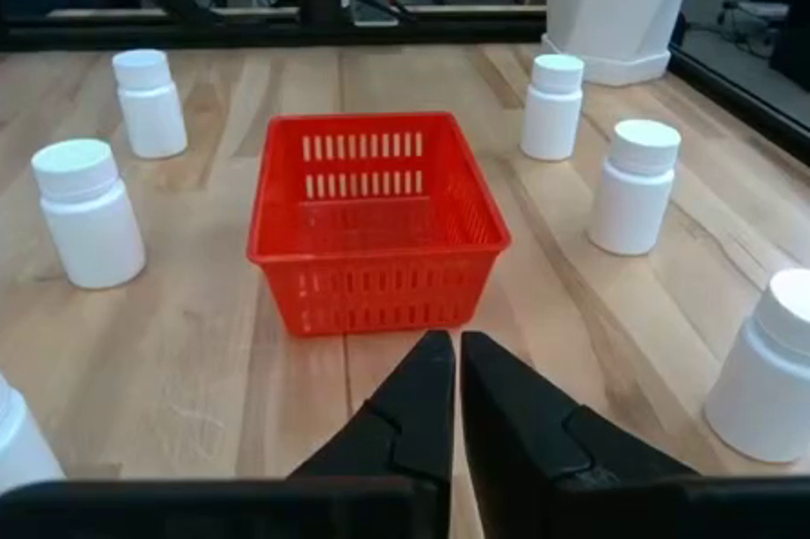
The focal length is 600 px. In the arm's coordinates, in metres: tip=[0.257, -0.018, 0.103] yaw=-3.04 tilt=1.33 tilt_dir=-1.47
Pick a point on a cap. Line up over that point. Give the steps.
Cap: pixel (75, 167)
Spot straight below the gripper: below the image
Gap right in the image ≈ -0.170 m
Gap up in the image ≈ 0.175 m
Image right, in the arm's axes = (cos(yaw), sin(yaw)) = (cos(-3.04), sin(-3.04)) = (-0.995, -0.101)
Image up, in the arm's axes = (-sin(yaw), cos(yaw)) = (0.101, -0.995)
Move = gap right * image right + gap up * image up = -0.170 * (-0.995, -0.101) + 0.175 * (0.101, -0.995) = (0.187, -0.157) m
Target = tip + move = (0.257, -0.018) + (0.187, -0.157) = (0.444, -0.175) m
Length of the move = sqrt(0.187^2 + (-0.157)^2) = 0.244 m
Already lined up (within 0.02 m)? 0.244 >= 0.02, so no
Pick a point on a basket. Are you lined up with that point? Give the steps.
Basket: pixel (376, 225)
Spot straight below the gripper: below the image
Gap right in the image ≈ -0.034 m
Gap up in the image ≈ 0.235 m
Image right, in the arm's axes = (cos(yaw), sin(yaw)) = (cos(-3.04), sin(-3.04)) = (-0.995, -0.101)
Image up, in the arm's axes = (-sin(yaw), cos(yaw)) = (0.101, -0.995)
Move = gap right * image right + gap up * image up = -0.034 * (-0.995, -0.101) + 0.235 * (0.101, -0.995) = (0.058, -0.230) m
Target = tip + move = (0.257, -0.018) + (0.058, -0.230) = (0.315, -0.248) m
Length of the move = sqrt(0.058^2 + (-0.230)^2) = 0.237 m
Lined up (within 0.02 m)? 0.237 >= 0.02, so no
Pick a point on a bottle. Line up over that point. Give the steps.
Bottle: pixel (86, 207)
Spot straight below the gripper: below the image
Gap right in the image ≈ -0.169 m
Gap up in the image ≈ 0.172 m
Image right, in the arm's axes = (cos(yaw), sin(yaw)) = (cos(-3.04), sin(-3.04)) = (-0.995, -0.101)
Image up, in the arm's axes = (-sin(yaw), cos(yaw)) = (0.101, -0.995)
Move = gap right * image right + gap up * image up = -0.169 * (-0.995, -0.101) + 0.172 * (0.101, -0.995) = (0.186, -0.154) m
Target = tip + move = (0.257, -0.018) + (0.186, -0.154) = (0.443, -0.172) m
Length of the move = sqrt(0.186^2 + (-0.154)^2) = 0.241 m
Already lined up (within 0.02 m)? 0.241 >= 0.02, so no
